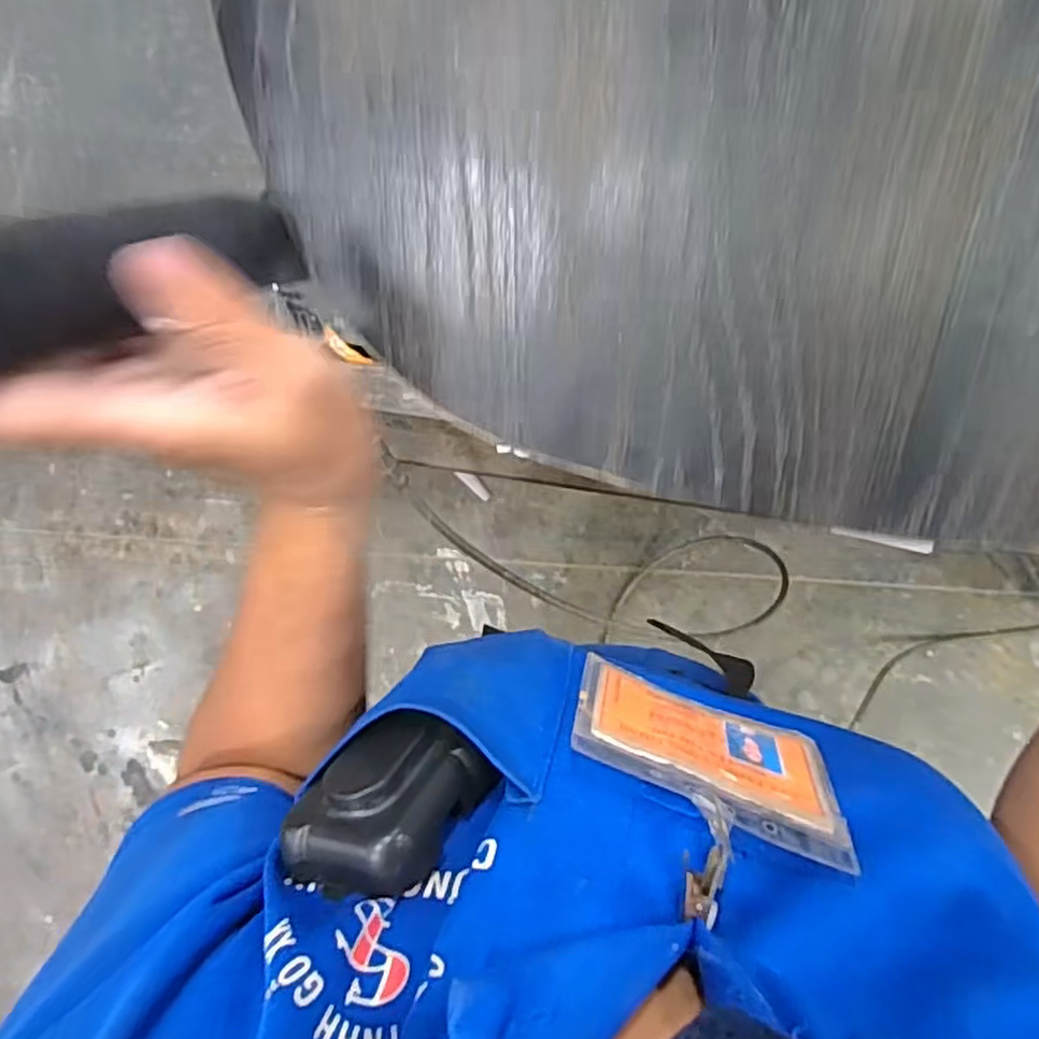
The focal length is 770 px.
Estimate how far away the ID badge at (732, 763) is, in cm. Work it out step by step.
Opposite edges: (575, 714), (846, 823)
True size ≈ 11.0 cm
Apparent size = √((846 - 575)² + (823 - 714)²) = 292 px
Distance = focal length · true size / apparent size = 770 · 11.0 / 292 = 29.0 cm
